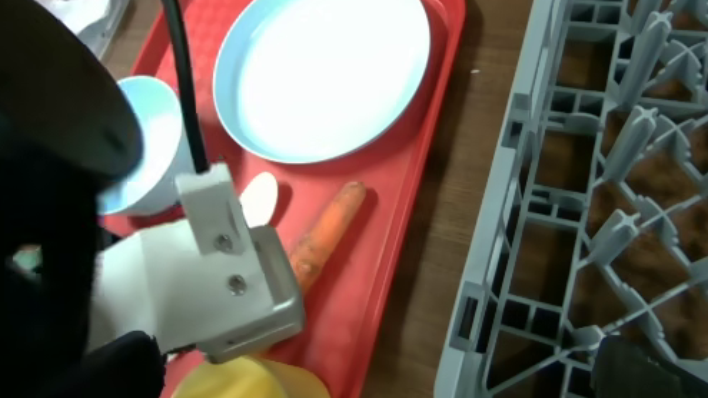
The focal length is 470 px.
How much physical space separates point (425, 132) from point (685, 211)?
16.8 cm

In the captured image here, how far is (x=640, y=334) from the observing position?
250 millimetres

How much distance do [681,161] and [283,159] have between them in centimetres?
26.3

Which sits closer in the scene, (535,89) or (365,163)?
(535,89)

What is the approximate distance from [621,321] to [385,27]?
269mm

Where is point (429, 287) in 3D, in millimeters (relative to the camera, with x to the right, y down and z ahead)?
(50, 58, 304)

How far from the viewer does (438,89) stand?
1.080 ft

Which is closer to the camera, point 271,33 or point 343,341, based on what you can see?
point 343,341

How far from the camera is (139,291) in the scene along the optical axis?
0.173 metres

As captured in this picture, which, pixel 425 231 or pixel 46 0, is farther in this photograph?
pixel 46 0

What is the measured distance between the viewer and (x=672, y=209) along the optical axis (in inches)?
10.29

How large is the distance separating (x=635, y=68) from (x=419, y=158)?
14.0 cm

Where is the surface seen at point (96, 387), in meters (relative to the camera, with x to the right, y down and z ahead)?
(-0.041, 0.030, 0.077)

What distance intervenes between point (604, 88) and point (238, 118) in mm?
280

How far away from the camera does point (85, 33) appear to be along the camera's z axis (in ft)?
1.549

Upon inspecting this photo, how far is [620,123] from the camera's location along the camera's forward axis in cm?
29.0

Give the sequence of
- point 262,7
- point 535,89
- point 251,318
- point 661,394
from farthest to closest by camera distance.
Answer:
point 262,7, point 535,89, point 251,318, point 661,394

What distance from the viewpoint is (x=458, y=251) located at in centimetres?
30.5

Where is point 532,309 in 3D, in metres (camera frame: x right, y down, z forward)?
(0.105, 0.065, 0.267)

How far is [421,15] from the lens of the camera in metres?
0.348

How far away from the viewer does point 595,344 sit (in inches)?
9.54

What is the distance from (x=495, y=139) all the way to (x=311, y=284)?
16.1cm

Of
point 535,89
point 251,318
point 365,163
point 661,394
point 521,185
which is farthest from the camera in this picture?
point 365,163
